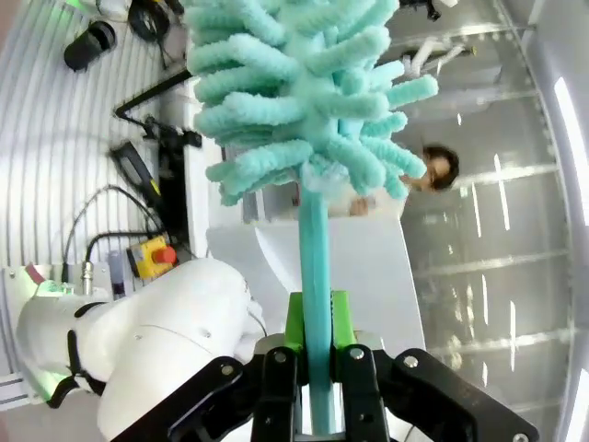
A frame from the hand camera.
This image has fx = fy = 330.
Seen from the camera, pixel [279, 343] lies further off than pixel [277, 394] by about 28 mm.
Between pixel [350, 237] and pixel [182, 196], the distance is 491 mm.
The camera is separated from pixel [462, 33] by 2274 mm.
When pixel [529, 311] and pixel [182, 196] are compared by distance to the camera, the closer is pixel [182, 196].
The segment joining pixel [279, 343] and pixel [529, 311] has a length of 2582 mm.
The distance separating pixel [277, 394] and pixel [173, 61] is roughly 976 mm.
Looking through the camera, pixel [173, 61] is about 836 mm away.
